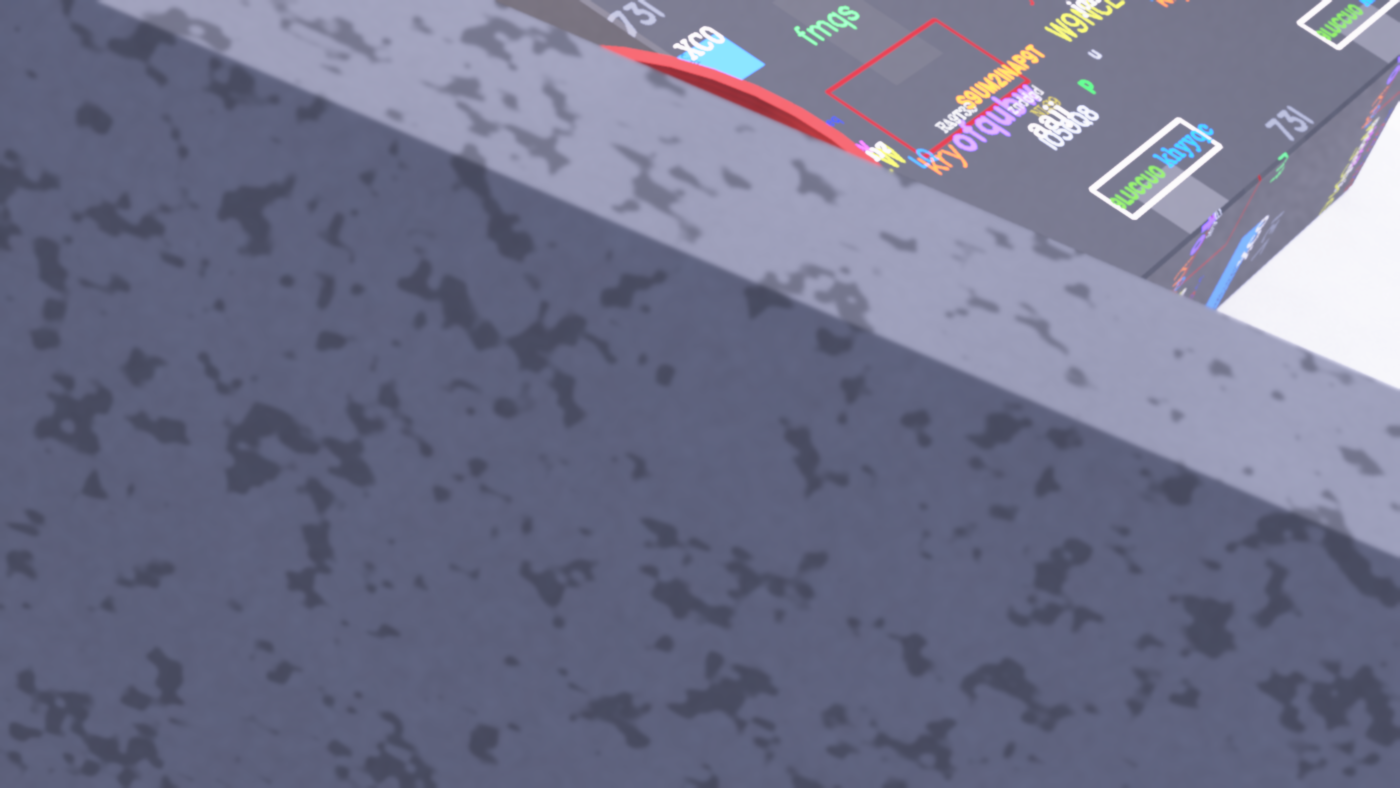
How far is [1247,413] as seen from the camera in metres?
0.273

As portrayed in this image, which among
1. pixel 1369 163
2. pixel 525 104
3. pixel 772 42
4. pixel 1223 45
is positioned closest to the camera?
pixel 525 104

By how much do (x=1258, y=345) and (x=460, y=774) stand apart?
69 mm

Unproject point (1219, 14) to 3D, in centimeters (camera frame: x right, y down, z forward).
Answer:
(10.8, -7.9, 79.8)

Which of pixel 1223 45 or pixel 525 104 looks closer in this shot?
pixel 525 104

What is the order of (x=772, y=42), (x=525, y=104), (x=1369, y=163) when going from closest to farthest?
(x=525, y=104)
(x=772, y=42)
(x=1369, y=163)

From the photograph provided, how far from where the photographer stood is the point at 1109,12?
78.3cm

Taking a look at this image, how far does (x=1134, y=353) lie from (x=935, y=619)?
2.4 centimetres

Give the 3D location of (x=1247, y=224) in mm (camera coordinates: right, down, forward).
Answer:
(110, -34, 772)

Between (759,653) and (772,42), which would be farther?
(772,42)

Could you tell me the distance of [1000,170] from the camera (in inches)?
28.52

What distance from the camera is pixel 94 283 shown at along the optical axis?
27.7 cm

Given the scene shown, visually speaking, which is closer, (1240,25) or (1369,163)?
(1240,25)

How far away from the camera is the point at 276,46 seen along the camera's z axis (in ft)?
0.874

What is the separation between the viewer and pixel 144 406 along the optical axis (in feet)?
0.927

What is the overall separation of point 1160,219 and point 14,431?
1.529ft

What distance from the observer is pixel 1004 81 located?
74.9cm

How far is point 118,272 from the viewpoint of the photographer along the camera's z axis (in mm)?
276

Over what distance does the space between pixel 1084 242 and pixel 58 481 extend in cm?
44.5

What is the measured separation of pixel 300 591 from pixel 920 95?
0.457 metres

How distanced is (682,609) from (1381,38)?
558 millimetres

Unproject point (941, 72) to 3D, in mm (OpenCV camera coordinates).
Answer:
(47, -62, 744)

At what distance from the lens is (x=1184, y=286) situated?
29.65 inches
